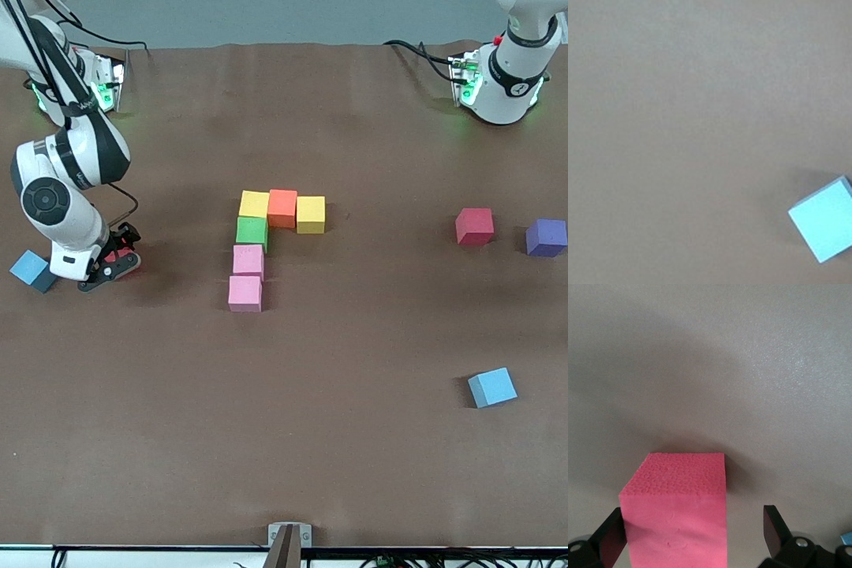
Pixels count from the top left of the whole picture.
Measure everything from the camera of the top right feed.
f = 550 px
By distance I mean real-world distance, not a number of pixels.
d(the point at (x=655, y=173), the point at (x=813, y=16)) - 238 millimetres
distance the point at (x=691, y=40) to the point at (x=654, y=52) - 42 millimetres
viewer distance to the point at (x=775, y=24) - 578 millimetres
